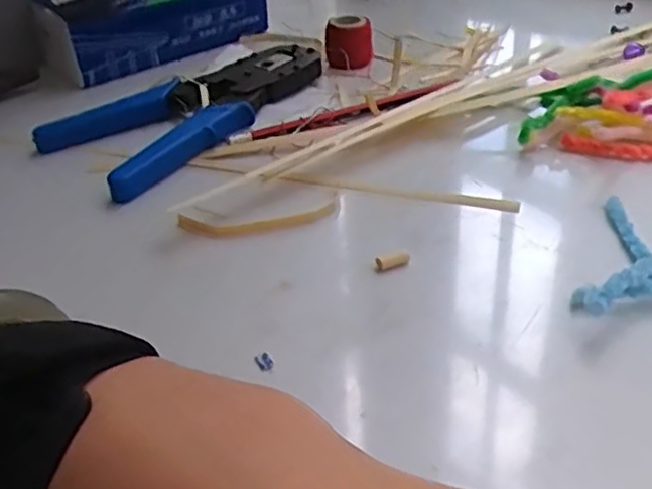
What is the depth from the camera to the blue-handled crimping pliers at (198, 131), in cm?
44.8
